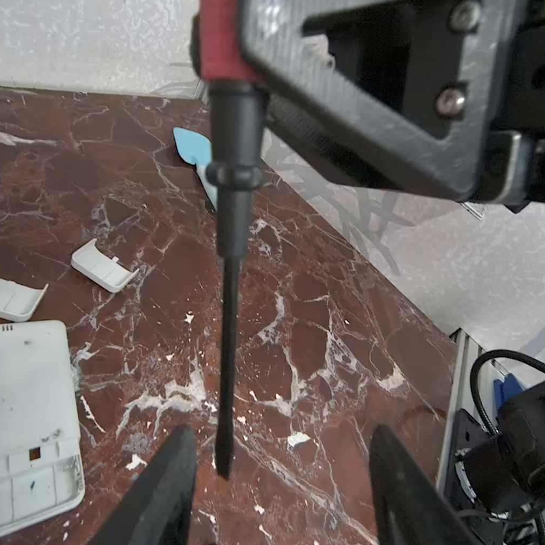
**Question:** To get the tool pointing straight at the red-handled screwdriver at x=226, y=15, which way do I go and by how much in m?
**Answer:** 0.01 m to the left and 0.09 m up.

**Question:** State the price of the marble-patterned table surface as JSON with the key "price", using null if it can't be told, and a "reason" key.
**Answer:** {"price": null, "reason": "The photo doesn't show what the surface cost."}

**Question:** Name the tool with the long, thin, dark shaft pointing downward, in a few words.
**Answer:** A screwdriver

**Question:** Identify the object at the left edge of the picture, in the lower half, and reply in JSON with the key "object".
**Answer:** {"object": "white plastic device with an open compartment"}

**Question:** How far from the tips of my gripper is the white remote control at x=24, y=410 in m?
**Answer:** 0.23 m.

